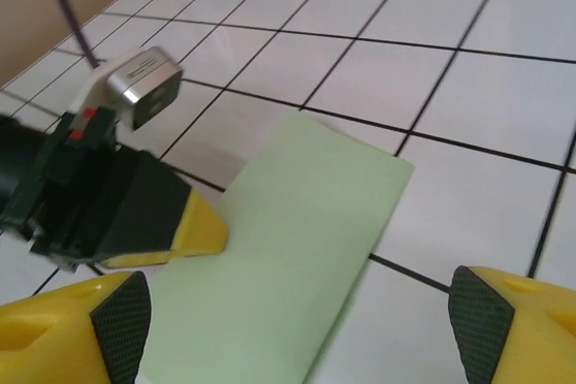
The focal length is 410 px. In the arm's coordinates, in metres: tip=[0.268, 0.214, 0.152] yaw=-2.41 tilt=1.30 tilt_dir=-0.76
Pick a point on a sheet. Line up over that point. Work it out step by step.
Sheet: pixel (291, 241)
Spot straight below the gripper: below the image
Offset right in the image ≈ -0.042 m
Offset up in the image ≈ 0.103 m
Image right, in the arm's axes = (cos(yaw), sin(yaw)) = (cos(-2.41), sin(-2.41)) = (-0.744, -0.668)
Image up, in the arm's axes = (-sin(yaw), cos(yaw)) = (0.668, -0.744)
Move = offset right × image right + offset up × image up = -0.042 × (-0.744, -0.668) + 0.103 × (0.668, -0.744) = (0.100, -0.049) m
Target = tip + move = (0.268, 0.214) + (0.100, -0.049) = (0.368, 0.165) m
Distance to move = √(0.100² + (-0.049)²) = 0.111 m
Lined up already (within 0.02 m)? 0.111 ≥ 0.02, so no
